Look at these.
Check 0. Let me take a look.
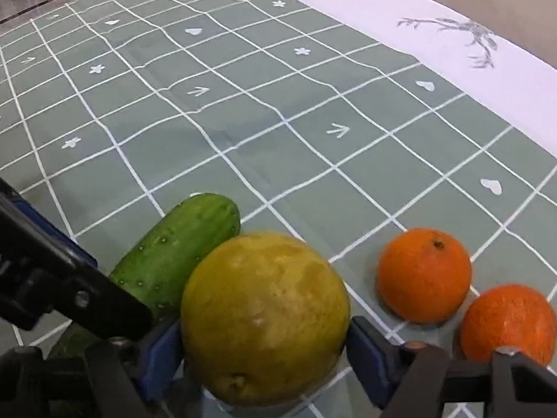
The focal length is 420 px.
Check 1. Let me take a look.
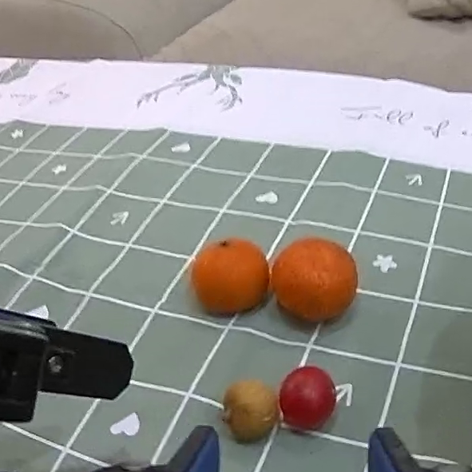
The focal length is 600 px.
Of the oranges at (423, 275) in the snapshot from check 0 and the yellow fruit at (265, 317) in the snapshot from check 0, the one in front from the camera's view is the yellow fruit.
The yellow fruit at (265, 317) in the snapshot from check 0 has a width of 2.0 in.
